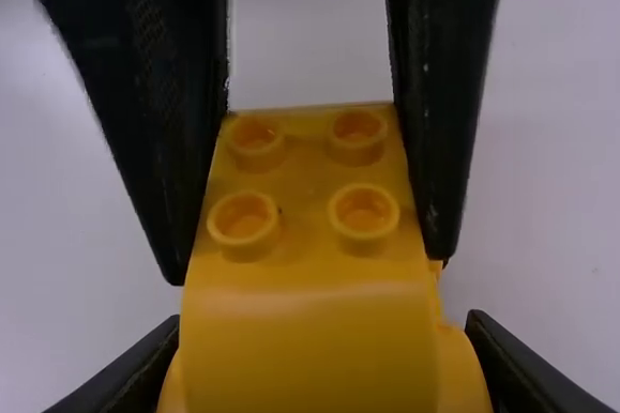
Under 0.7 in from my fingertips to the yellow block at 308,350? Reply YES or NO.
NO.

